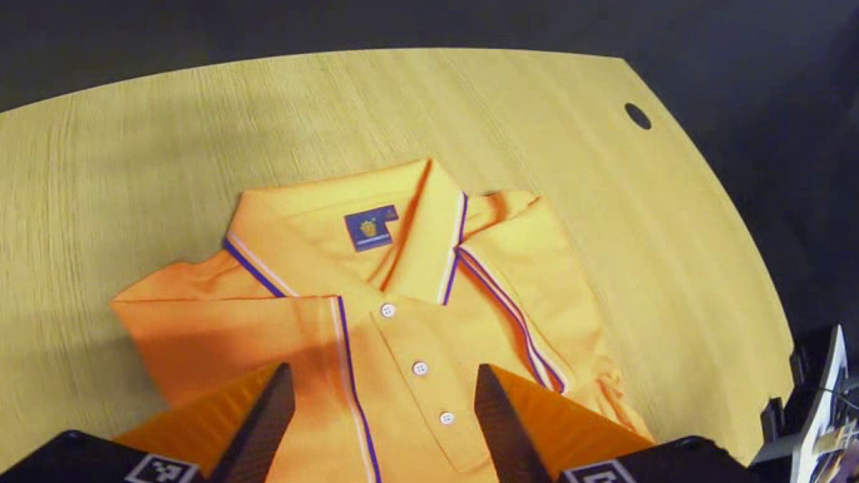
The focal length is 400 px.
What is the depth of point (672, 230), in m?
0.407
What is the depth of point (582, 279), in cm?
32.2
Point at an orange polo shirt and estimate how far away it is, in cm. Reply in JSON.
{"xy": [390, 280], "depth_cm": 27.7}
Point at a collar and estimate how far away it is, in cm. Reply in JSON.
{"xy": [284, 259], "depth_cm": 26.2}
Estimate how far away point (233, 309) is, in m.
0.237
